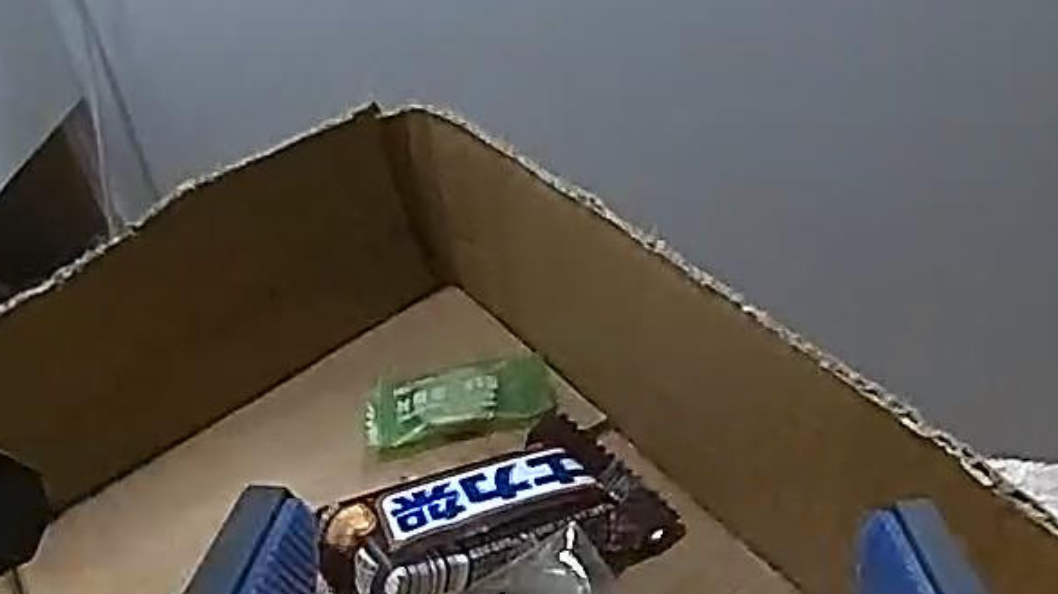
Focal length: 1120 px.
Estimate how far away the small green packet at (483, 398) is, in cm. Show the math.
Physical size ~ 4.9 cm
Endpoints: (366, 421), (550, 386)
Apparent size = sqrt((550 - 366)**2 + (421 - 386)**2) = 187 px
Depth = focal length * physical size / apparent size = 1120 * 4.9 / 187 = 29.3 cm
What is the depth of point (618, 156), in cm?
72.7
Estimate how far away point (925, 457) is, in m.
0.18
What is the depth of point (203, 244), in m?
0.29
